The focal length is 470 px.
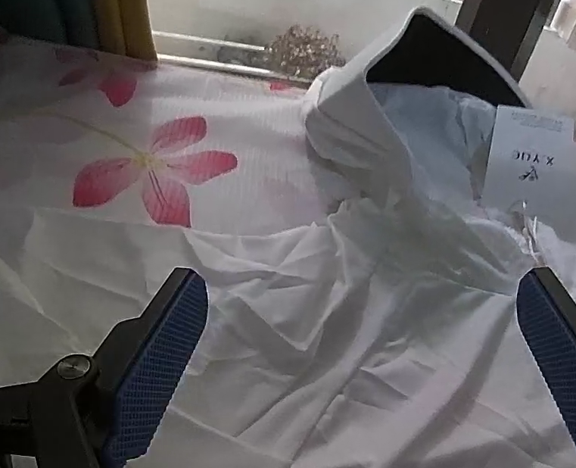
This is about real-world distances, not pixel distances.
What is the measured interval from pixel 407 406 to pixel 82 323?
0.473 ft

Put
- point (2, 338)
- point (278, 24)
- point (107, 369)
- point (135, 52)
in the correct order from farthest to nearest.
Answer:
point (278, 24)
point (135, 52)
point (2, 338)
point (107, 369)

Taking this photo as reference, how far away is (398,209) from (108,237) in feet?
0.52

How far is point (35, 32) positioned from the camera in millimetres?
330

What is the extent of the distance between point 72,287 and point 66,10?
0.766ft

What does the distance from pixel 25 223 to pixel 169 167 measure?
9.7 cm

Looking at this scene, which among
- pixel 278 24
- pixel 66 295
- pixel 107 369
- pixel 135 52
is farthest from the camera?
pixel 278 24

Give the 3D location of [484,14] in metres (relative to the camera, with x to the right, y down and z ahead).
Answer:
(0.187, -0.208, 0.384)

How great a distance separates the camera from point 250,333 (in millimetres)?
205

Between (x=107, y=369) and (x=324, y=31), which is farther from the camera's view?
(x=324, y=31)

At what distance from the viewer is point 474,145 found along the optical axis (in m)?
0.31

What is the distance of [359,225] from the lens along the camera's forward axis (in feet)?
0.88

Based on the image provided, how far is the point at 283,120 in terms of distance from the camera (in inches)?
13.42

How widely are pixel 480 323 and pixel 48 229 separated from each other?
0.23 meters

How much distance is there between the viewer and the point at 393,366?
205 millimetres

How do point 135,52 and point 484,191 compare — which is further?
point 135,52

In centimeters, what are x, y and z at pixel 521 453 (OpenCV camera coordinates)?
(9.9, 10.6, 17.7)

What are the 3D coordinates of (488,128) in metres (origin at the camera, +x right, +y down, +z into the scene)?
(0.146, -0.075, 0.313)

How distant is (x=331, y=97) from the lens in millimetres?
265

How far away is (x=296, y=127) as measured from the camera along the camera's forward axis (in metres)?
0.34

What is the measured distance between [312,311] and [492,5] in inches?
13.68

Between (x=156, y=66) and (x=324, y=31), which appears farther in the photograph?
(x=324, y=31)

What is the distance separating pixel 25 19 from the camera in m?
0.32
